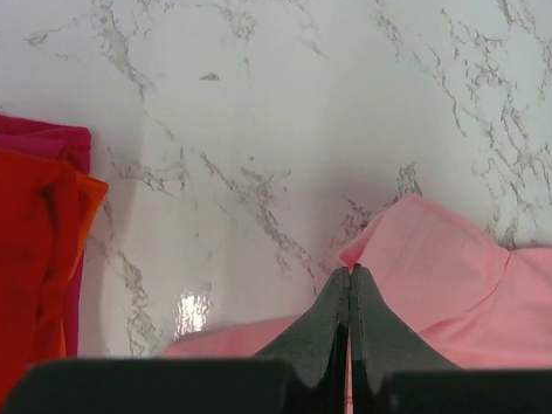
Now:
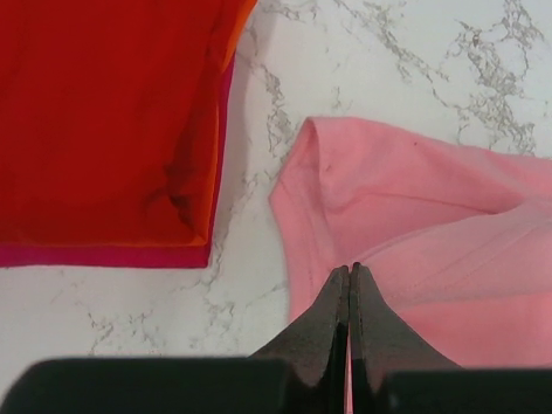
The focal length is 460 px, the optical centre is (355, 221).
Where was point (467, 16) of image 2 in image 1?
[356, 193]
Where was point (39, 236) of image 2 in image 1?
out of view
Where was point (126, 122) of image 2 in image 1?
out of view
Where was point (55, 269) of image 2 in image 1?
out of view
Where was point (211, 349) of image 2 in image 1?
out of view
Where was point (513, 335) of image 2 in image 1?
out of view
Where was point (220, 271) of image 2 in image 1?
out of view
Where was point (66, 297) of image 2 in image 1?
out of view
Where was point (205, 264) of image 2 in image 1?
out of view
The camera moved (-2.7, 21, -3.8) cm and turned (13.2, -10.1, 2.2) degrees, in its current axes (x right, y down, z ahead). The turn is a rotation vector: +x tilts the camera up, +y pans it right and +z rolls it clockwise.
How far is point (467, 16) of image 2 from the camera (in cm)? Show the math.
Match in image 1: (356, 193)
Lens distortion: small
Without the rotation = (356, 193) rotated by (-13.2, 10.1, -2.2) degrees = (440, 299)
Disparity in y = 299 - 16 = 283 px
Pixels from centre = 299 - 221 = 78 px
Depth = (focal length × move down - pixels from centre × move ahead) / disparity = (460 × 21 - 78 × (-3.8)) / 283 = (9660 - (-296.4)) / 283 = 9956.4 / 283 = 35.2 cm
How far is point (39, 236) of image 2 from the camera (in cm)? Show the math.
Match in image 1: out of view, so can't triangulate
Depth ≈ 24.4 cm
